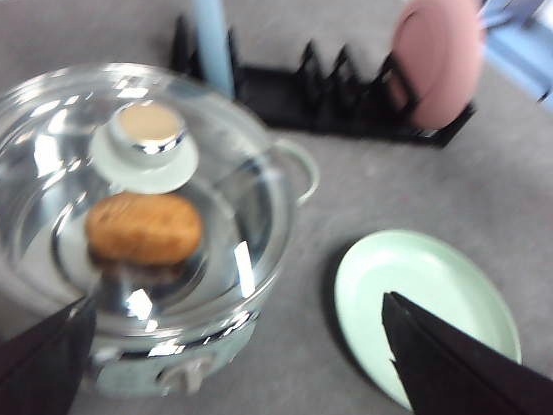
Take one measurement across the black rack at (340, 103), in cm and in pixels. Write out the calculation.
Actual span: about 10.3 cm
Opposite edges: (343, 134), (353, 60)
Span in the image = sqrt((353 - 343)^2 + (134 - 60)^2) = 75 px
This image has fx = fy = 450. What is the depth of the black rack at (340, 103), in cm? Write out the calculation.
Distance from the camera = focal length * actual span / span in the image = 450 * 10.3 / 75 = 61.8 cm
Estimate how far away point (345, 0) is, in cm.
90.5
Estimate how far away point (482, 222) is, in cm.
60.9
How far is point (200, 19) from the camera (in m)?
0.456
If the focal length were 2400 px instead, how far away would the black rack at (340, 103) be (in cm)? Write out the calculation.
Distance from the camera = focal length * actual span / span in the image = 2400 * 10.3 / 75 = 329.6 cm
